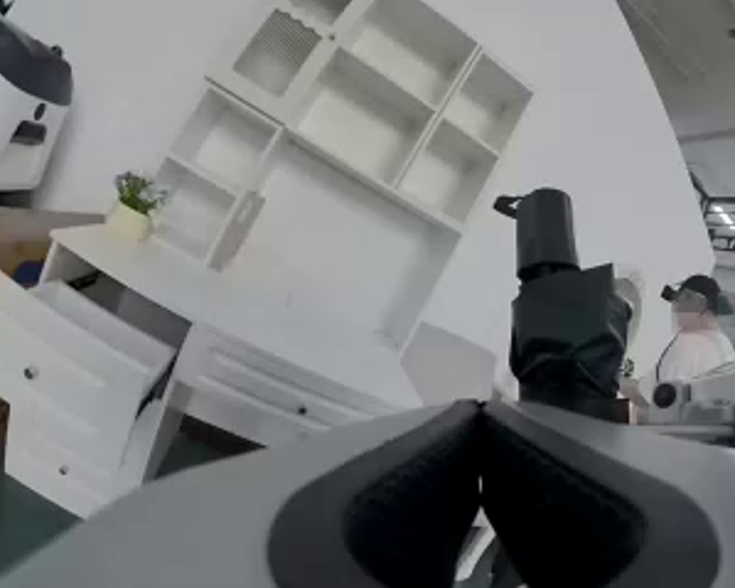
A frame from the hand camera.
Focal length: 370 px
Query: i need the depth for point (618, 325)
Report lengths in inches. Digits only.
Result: 6.3
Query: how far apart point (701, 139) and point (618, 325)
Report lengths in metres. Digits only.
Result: 6.658
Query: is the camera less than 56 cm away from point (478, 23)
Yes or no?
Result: No
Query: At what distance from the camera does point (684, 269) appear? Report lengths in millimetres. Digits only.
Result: 1812
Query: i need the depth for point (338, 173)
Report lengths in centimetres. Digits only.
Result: 144.0
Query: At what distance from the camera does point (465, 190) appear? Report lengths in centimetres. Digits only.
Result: 139.9
